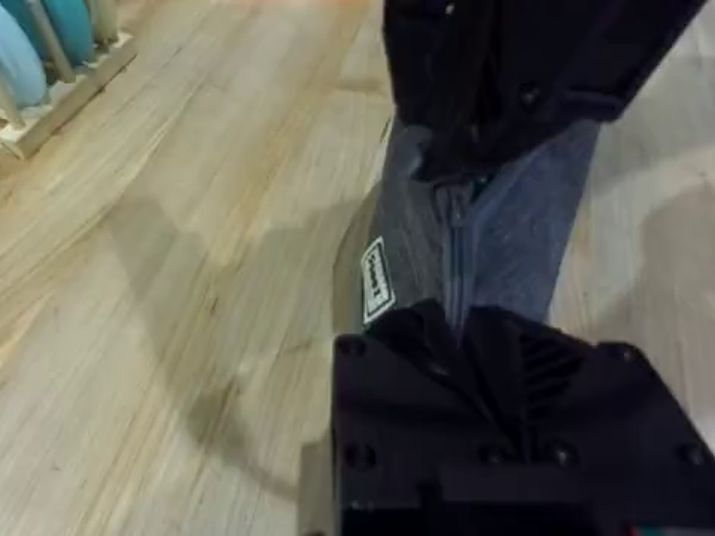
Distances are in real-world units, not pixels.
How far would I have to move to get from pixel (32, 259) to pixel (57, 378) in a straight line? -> 7.7 cm
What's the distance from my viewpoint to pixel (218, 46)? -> 41.4 cm
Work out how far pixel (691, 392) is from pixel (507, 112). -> 20.8 cm
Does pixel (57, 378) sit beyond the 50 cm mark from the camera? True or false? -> False
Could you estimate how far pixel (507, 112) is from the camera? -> 14.1 cm
